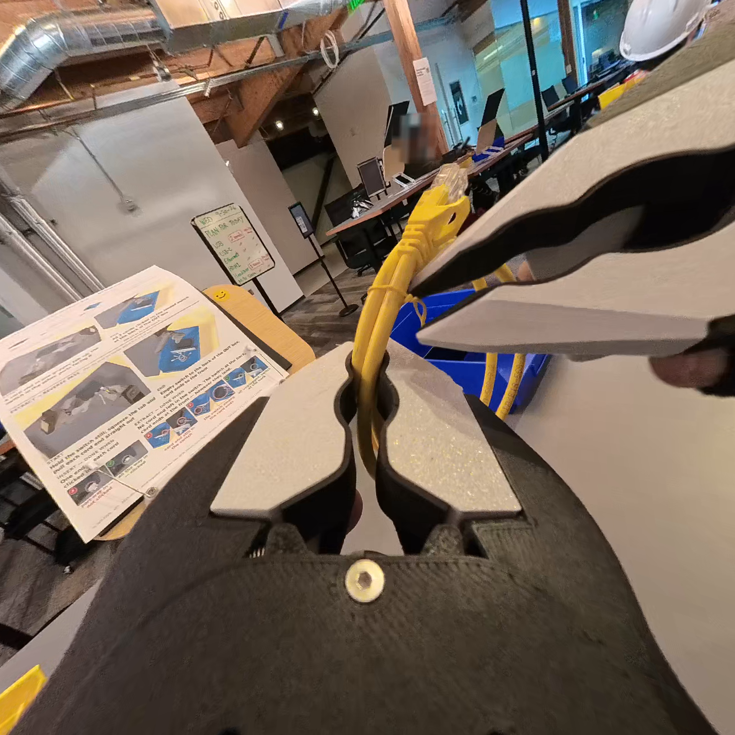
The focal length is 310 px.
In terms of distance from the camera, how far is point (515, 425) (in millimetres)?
417

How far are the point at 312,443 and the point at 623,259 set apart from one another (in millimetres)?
87

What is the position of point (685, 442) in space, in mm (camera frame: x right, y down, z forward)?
(317, 75, 307)

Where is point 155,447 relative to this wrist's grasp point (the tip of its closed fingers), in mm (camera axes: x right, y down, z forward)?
(-260, 109, 235)

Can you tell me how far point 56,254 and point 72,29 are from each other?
205.0cm

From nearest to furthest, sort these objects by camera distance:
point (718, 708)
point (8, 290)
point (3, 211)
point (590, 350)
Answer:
point (590, 350) < point (718, 708) < point (8, 290) < point (3, 211)

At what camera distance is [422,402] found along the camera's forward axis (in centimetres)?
9.1

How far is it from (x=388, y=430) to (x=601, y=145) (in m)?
0.10

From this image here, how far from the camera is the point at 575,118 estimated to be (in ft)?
14.63

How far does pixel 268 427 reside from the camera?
8.3 cm

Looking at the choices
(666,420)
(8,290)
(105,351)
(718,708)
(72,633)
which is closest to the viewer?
(718,708)

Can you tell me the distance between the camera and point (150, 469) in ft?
1.19

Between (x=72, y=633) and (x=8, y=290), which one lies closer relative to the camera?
(x=72, y=633)

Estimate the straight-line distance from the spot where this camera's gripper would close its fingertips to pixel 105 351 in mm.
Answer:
465

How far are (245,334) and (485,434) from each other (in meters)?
0.46

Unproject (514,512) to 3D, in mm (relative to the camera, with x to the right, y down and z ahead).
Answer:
(30, 29, 63)

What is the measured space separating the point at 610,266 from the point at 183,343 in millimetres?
499

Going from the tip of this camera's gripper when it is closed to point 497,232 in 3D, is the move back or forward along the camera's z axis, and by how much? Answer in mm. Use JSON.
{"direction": "back", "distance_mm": 54}

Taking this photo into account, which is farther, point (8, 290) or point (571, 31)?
point (571, 31)

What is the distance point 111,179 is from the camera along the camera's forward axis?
352.5 centimetres

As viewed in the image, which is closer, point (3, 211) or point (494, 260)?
point (494, 260)

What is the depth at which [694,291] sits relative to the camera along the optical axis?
0.07m

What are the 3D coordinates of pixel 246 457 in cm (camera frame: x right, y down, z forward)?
(-2.9, 2.2, 7.4)

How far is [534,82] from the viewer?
2.75m

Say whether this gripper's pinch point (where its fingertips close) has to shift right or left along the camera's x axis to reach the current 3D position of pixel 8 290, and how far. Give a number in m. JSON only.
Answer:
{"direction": "left", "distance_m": 3.174}

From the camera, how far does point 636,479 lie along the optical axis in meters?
0.30

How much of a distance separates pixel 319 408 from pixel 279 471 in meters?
0.02
